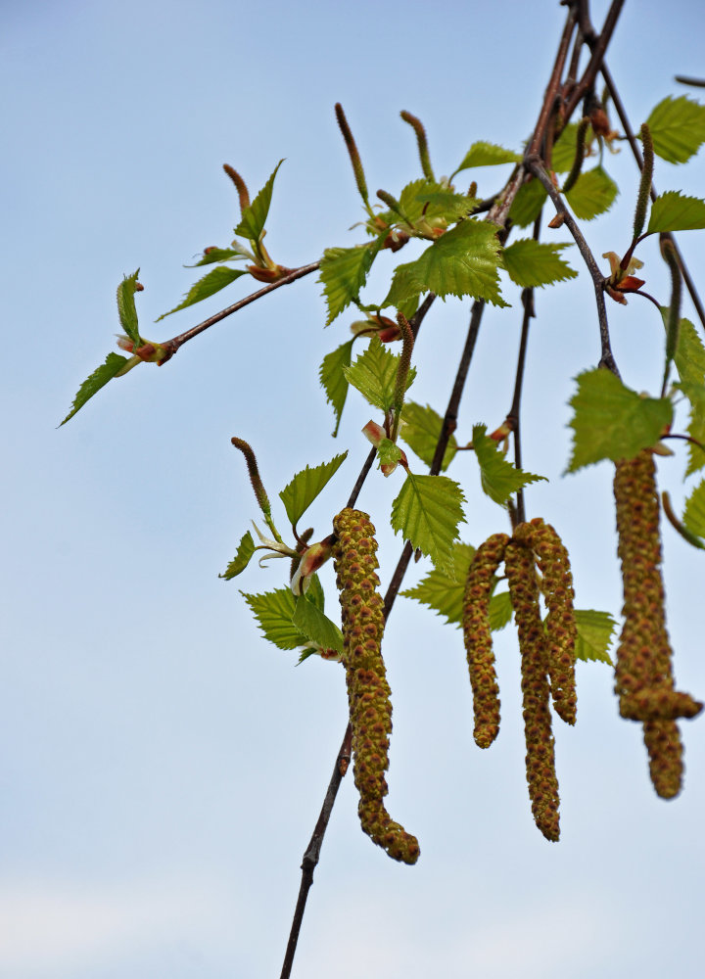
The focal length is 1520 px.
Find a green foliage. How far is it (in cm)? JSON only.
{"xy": [613, 419], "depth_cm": 22.0}
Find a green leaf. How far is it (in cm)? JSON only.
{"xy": [453, 266], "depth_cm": 29.8}
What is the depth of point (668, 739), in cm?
21.2
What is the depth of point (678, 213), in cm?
27.5
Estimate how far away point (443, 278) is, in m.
0.297
